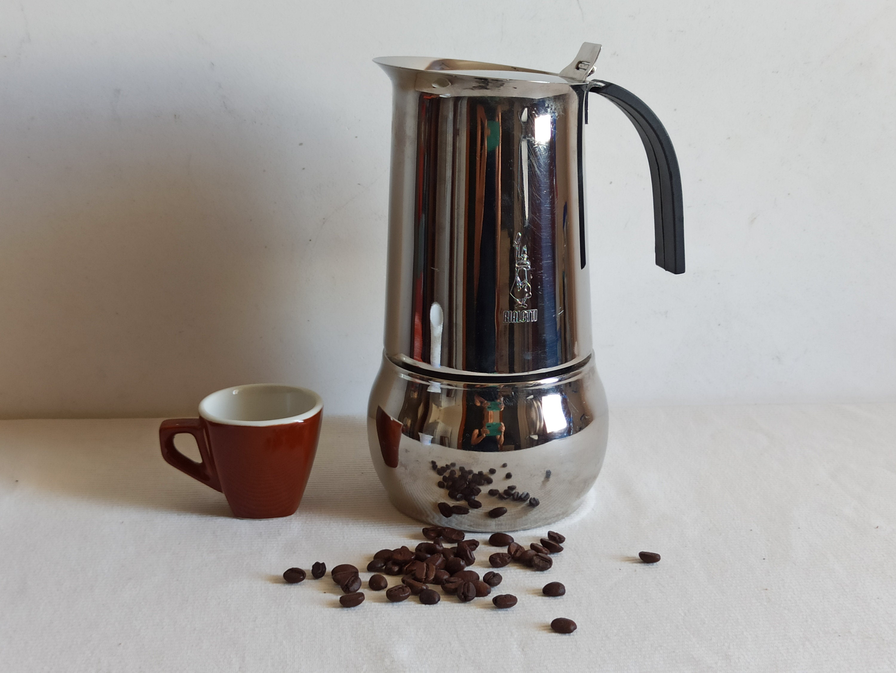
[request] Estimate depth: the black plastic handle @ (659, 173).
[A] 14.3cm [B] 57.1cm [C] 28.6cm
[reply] [B]
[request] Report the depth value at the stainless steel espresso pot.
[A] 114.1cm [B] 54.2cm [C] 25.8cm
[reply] [B]
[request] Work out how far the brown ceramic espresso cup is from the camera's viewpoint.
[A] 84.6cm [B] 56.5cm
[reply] [B]
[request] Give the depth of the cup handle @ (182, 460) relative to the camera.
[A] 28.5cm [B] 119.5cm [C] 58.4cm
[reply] [C]
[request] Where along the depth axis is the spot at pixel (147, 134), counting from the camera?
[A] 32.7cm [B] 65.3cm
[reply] [B]
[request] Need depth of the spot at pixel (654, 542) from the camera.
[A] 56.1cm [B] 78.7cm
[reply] [A]
